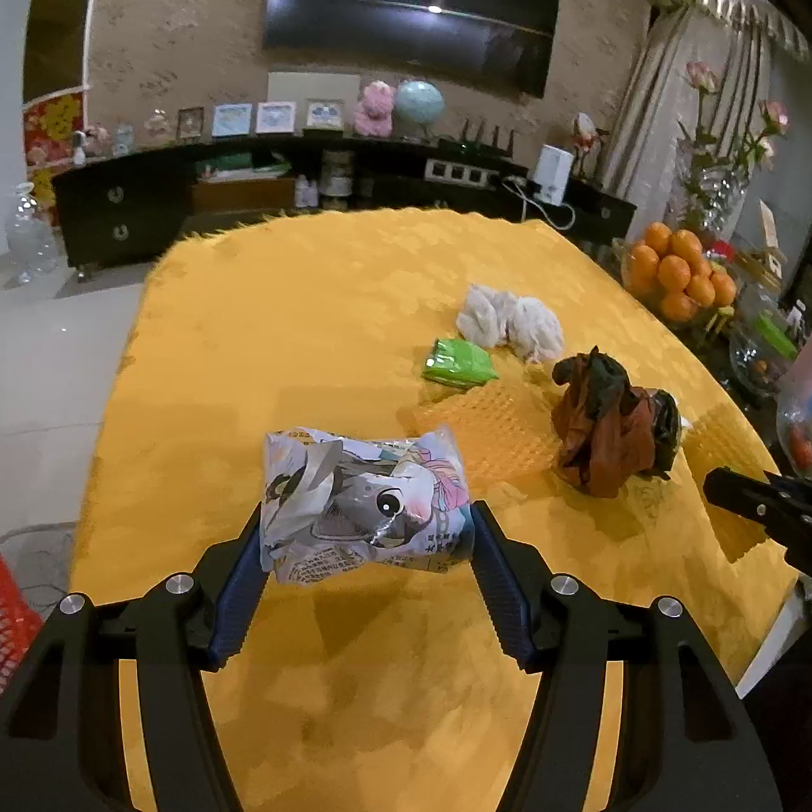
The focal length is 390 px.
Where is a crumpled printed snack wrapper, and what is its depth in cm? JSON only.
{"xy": [366, 509], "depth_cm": 10.0}
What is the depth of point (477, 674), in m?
0.132
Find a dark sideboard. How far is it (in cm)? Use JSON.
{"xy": [182, 194], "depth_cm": 100.1}
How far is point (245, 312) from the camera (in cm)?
29.4
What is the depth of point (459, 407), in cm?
22.0
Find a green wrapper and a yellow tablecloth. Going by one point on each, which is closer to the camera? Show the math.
Green wrapper: at (460, 366), depth ≈ 24.4 cm
Yellow tablecloth: at (306, 325), depth ≈ 28.9 cm
Depths: 24.4 < 28.9
Closer to the camera: green wrapper
